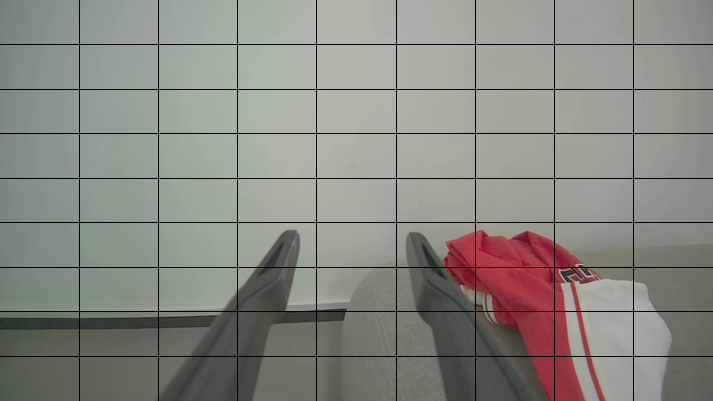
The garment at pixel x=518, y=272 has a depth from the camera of 11.2in.
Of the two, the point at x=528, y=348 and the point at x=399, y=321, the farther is the point at x=399, y=321.
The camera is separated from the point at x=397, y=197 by 25.8in.
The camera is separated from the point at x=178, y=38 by 18.9in.
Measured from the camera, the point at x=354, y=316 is 16.0in away.
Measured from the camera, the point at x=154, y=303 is 27.7in away.
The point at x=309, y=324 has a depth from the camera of 30.3in.
